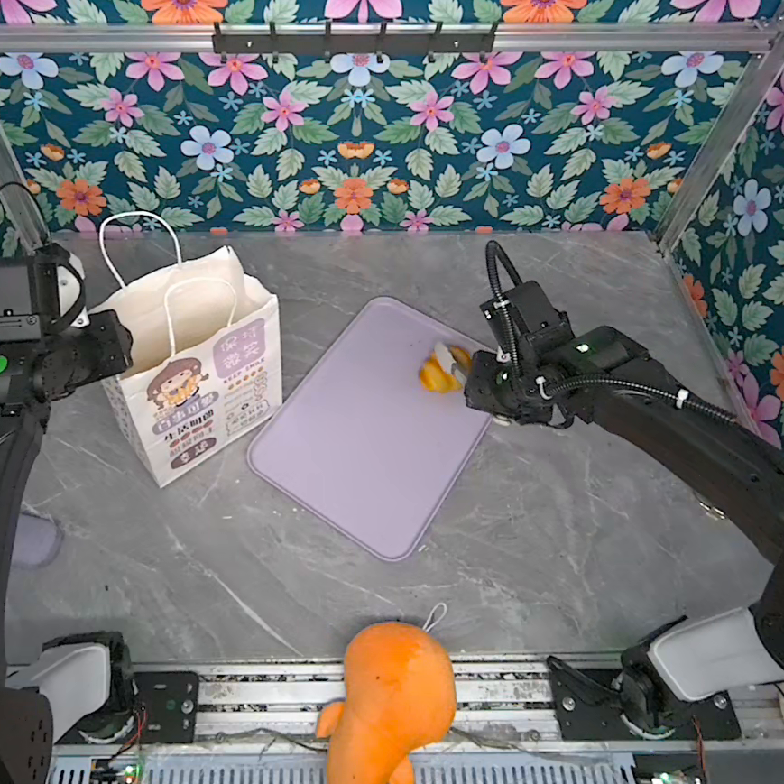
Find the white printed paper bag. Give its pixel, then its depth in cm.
(206, 369), 81.3 cm
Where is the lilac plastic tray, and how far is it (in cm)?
(380, 454), 95.0 cm
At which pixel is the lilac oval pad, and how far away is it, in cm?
(39, 539), 85.9 cm
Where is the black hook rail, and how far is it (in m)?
(274, 42), 0.936 m
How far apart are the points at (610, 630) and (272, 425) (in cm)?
51.0
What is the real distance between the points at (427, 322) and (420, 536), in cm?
35.7
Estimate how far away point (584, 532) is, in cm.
88.8
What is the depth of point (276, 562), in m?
0.871
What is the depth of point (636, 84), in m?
1.025
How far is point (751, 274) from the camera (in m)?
1.041
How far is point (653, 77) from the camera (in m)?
1.015
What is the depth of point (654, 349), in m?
1.080
